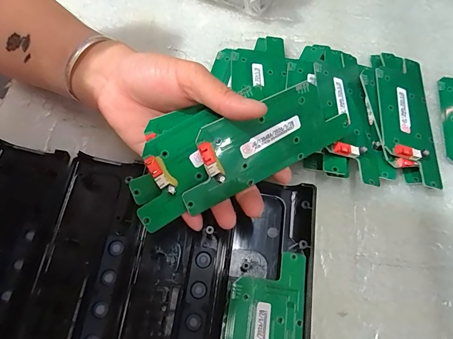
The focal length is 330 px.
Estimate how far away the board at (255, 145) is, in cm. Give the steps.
Endpoints: (181, 197), (347, 110)
Physical size ~ 12.9 cm
Size in pixels = sqrt((347 - 181)**2 + (197 - 110)**2) = 187 px
Distance from the camera = focal length * physical size / size in pixels = 330 * 12.9 / 187 = 22.8 cm
